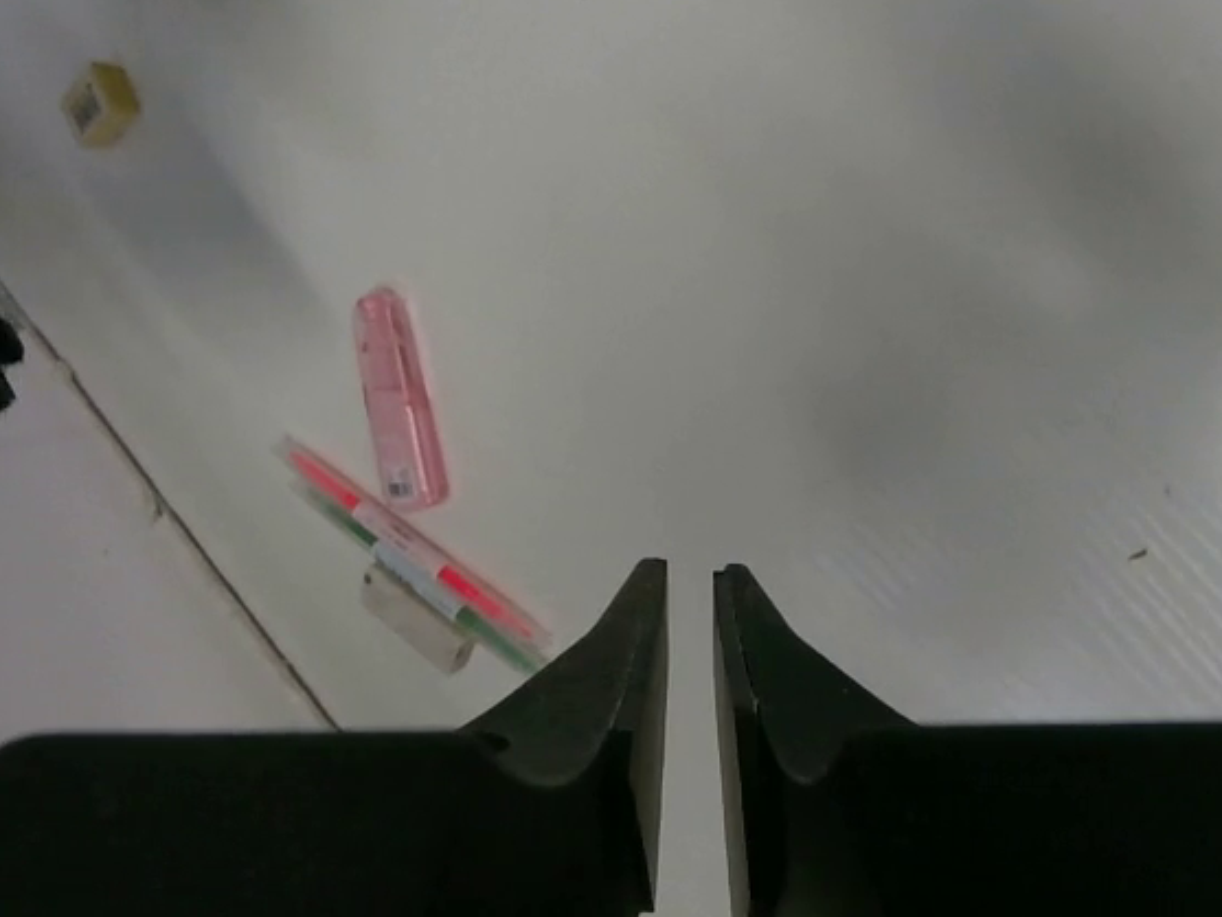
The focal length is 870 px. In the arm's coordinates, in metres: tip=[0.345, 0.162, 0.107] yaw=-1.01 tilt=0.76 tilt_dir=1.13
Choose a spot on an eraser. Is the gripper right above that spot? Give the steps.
Eraser: pixel (97, 102)
Where the gripper would land: (882, 439)
Error right in the picture ≈ -0.339 m
Error up in the picture ≈ 0.120 m
Picture right, in the arm's axes = (cos(yaw), sin(yaw)) = (cos(-1.01), sin(-1.01)) = (0.532, -0.847)
Picture up, in the arm's axes = (-sin(yaw), cos(yaw)) = (0.847, 0.532)
Move = error right * picture right + error up * picture up = -0.339 * (0.532, -0.847) + 0.120 * (0.847, 0.532) = (-0.079, 0.351) m
Target = tip + move = (0.345, 0.162) + (-0.079, 0.351) = (0.266, 0.513) m
Length of the move = sqrt((-0.079)^2 + 0.351^2) = 0.360 m
Lined up (within 0.02 m)? 0.360 >= 0.02, so no
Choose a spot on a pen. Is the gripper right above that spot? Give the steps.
Pen: pixel (415, 542)
Where the gripper would land: (882, 439)
Error right in the picture ≈ -0.188 m
Error up in the picture ≈ -0.059 m
Picture right, in the arm's axes = (cos(yaw), sin(yaw)) = (cos(-1.01), sin(-1.01)) = (0.532, -0.847)
Picture up, in the arm's axes = (-sin(yaw), cos(yaw)) = (0.847, 0.532)
Move = error right * picture right + error up * picture up = -0.188 * (0.532, -0.847) + (-0.059) * (0.847, 0.532) = (-0.150, 0.128) m
Target = tip + move = (0.345, 0.162) + (-0.150, 0.128) = (0.195, 0.290) m
Length of the move = sqrt((-0.150)^2 + 0.128^2) = 0.197 m
Lined up (within 0.02 m)? 0.197 >= 0.02, so no
